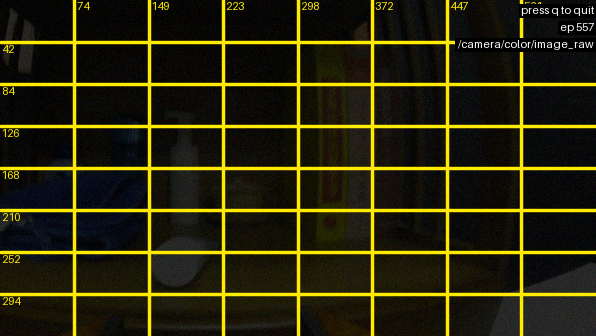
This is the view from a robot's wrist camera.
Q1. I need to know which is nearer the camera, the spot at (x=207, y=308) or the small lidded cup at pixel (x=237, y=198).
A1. spot at (x=207, y=308)

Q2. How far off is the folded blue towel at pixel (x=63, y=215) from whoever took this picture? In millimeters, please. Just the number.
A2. 320

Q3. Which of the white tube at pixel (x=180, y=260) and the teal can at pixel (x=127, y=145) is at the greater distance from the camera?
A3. teal can

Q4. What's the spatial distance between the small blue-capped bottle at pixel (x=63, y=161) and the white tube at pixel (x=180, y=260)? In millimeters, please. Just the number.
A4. 408

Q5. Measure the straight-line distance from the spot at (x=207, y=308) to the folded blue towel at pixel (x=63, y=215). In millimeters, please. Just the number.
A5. 203

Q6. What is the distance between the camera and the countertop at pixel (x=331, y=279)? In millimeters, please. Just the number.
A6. 322

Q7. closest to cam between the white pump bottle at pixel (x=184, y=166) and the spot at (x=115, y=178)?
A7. spot at (x=115, y=178)

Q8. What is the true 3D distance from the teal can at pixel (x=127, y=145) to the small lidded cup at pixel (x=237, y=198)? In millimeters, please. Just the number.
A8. 208

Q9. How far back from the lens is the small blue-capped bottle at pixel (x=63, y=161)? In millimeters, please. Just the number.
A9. 537

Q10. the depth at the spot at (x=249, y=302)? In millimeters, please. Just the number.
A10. 259

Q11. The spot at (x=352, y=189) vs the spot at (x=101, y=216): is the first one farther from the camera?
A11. yes

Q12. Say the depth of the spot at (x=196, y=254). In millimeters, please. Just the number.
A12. 293

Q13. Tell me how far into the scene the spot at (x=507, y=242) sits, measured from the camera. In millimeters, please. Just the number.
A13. 314

